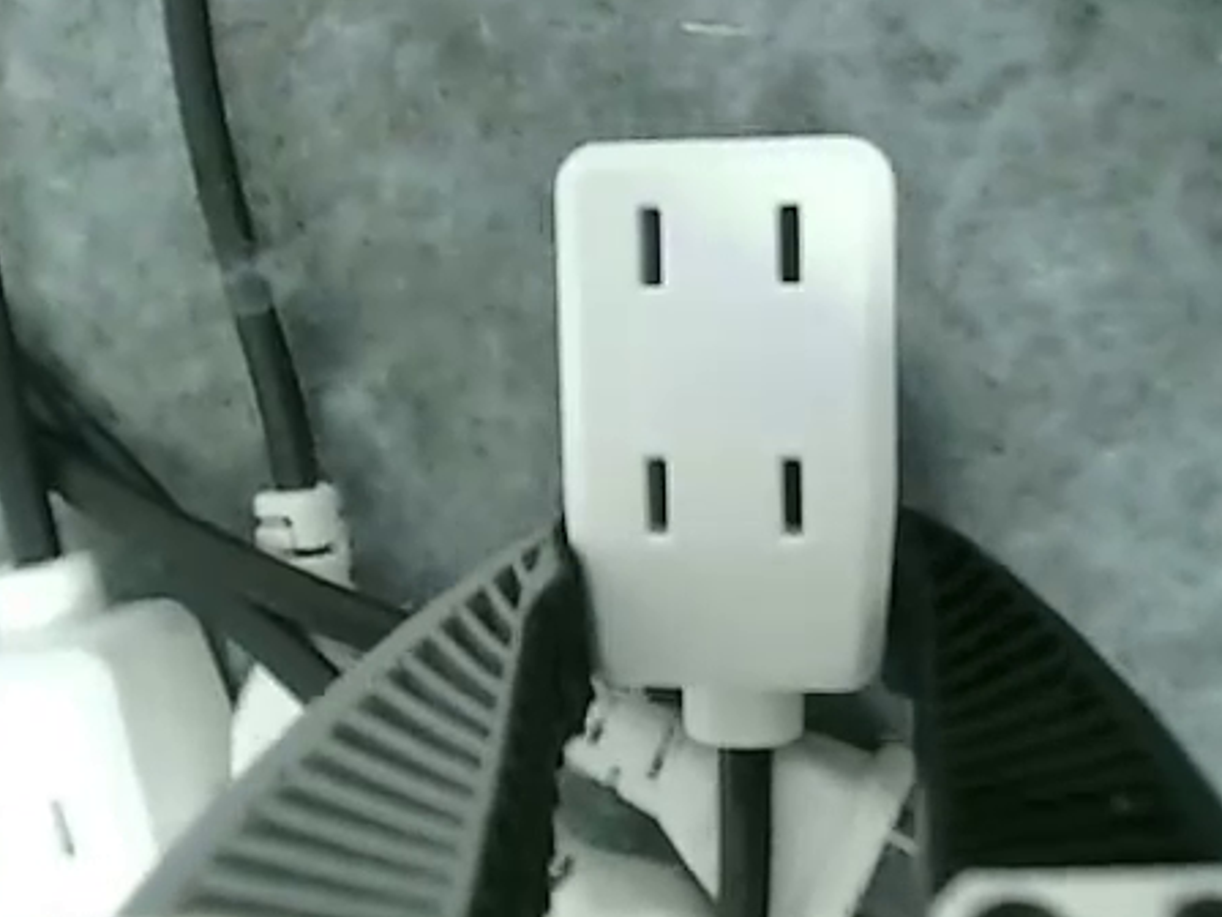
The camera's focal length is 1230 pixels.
What's the physical length of the white outlet block?
A. 49 mm
B. 100 mm
Answer: A. 49 mm
check: width of the white outlet block < 10 mm?
A. No
B. Yes
Answer: A. No
